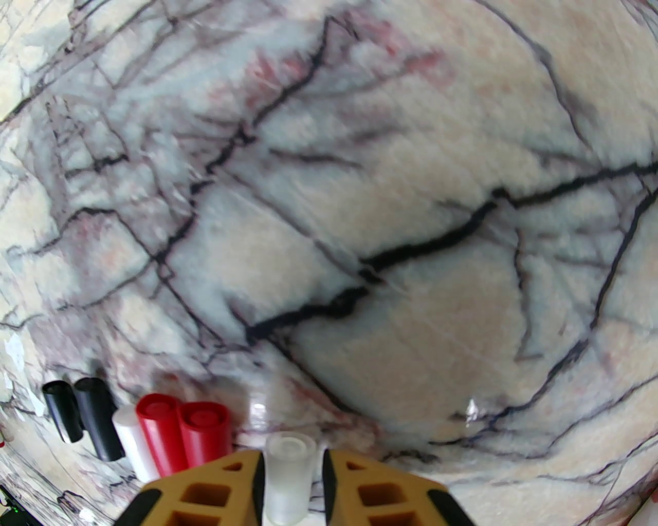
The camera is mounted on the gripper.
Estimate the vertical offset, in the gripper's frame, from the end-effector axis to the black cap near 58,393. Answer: down 25 mm
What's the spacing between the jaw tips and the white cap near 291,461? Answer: 9 mm
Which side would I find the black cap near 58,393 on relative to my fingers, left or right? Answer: left
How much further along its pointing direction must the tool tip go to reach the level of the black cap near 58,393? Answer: 25 mm
